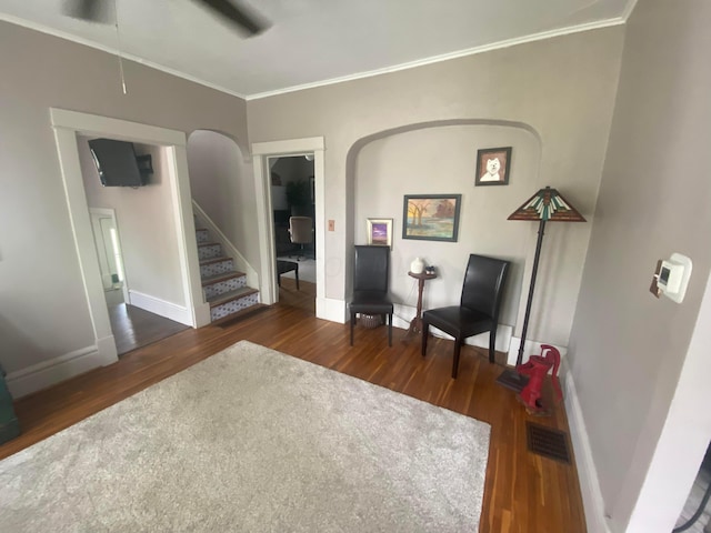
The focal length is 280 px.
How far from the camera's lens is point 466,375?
247cm

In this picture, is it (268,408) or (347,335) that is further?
(347,335)

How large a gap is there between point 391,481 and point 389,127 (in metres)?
2.86

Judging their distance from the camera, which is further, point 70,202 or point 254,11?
point 70,202

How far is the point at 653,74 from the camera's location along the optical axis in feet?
4.52

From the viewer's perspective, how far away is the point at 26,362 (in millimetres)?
2174

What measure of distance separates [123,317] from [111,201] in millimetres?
1581

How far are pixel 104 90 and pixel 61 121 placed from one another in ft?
1.49

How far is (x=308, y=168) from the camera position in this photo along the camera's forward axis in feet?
26.0

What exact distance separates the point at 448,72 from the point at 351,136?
1.05m

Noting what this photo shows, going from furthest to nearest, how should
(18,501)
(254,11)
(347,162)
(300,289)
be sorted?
(300,289), (347,162), (254,11), (18,501)

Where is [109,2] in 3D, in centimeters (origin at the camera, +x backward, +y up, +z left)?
(-175, 164, 153)

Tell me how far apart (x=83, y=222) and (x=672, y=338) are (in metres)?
3.64

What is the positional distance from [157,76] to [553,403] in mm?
4495

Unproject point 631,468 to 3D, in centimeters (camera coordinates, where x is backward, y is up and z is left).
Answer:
(-104, -75, -102)

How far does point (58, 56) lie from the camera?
2111 mm

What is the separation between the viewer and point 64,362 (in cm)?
235

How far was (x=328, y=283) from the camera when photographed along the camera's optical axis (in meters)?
3.56

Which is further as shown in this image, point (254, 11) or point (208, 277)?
point (208, 277)

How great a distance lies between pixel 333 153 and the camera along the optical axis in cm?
313

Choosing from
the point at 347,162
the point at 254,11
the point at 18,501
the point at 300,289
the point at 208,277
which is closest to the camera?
the point at 18,501

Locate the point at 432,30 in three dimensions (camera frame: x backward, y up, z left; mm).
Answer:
(-2066, 1737, -568)

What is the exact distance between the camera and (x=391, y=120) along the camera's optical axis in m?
2.77
